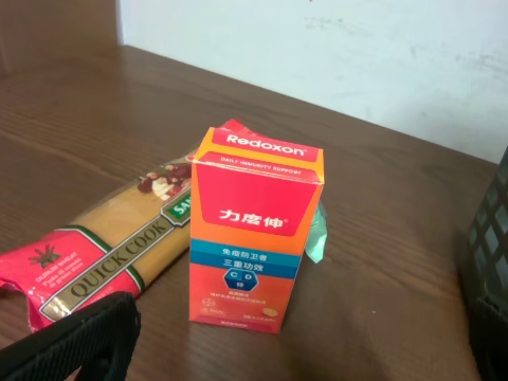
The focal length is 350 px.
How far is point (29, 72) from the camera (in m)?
0.51
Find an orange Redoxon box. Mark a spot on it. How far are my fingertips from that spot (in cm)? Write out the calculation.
Where the fingertips would meet: pixel (300, 312), depth: about 9.5 cm
Orange Redoxon box: pixel (257, 176), depth: about 17.6 cm
Forward = object depth - fingertip depth = 17.6 - 9.5 = 8.1 cm
Right of the fingertips: about -2.3 cm
Down from the fingertips: about -4.1 cm
Total distance = sqrt(forward^2 + right^2 + down^2) = sqrt(8.1^2 + (-2.3)^2 + (-4.1)^2) = 9.4 cm
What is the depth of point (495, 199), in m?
0.30
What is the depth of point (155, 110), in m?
0.50
